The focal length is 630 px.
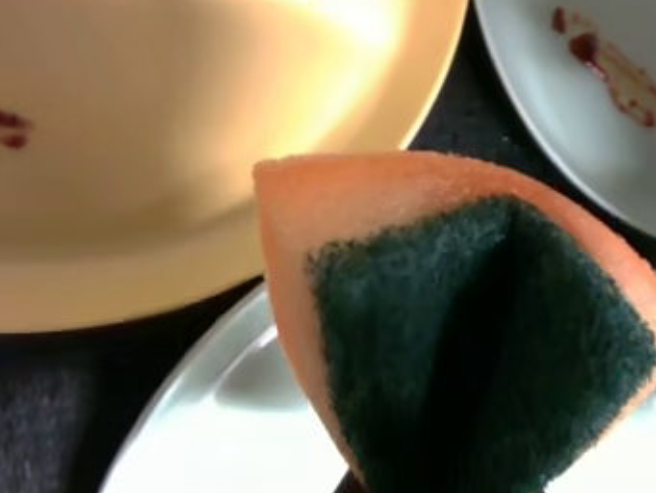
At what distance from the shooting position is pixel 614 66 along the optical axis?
0.570ft

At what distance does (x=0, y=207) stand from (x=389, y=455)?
0.11m

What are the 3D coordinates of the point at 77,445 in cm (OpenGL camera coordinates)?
(-5.5, -4.5, -15.3)

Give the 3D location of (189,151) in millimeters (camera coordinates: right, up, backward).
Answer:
(-31, 22, -152)

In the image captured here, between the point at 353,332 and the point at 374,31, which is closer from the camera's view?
the point at 353,332

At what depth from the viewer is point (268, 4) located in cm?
15.4

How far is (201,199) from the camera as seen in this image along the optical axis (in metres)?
0.15

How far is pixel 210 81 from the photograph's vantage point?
0.15m

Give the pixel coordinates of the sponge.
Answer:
(470, 336)

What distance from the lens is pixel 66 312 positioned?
136 millimetres

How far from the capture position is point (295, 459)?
162 mm

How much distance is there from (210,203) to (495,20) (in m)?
0.09

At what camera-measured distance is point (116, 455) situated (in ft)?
0.51

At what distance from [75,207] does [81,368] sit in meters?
0.04

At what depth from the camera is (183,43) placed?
0.15 metres

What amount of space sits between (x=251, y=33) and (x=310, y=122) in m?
0.03

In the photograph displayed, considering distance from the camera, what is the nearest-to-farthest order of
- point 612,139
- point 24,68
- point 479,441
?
point 479,441 → point 24,68 → point 612,139

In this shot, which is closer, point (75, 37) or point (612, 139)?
point (75, 37)
